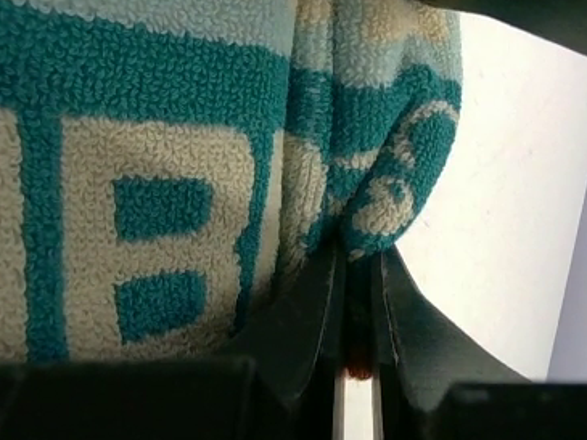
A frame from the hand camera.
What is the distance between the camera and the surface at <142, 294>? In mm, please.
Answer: Roughly 97 mm.
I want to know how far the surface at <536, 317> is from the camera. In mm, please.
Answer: Estimated at 467 mm.
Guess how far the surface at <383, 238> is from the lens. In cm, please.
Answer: I'd say 13.0 cm.
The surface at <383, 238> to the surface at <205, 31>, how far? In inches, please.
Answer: It's about 2.2 in.
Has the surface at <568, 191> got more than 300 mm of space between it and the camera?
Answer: yes
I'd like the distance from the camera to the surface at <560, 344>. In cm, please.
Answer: Its depth is about 60.2 cm.
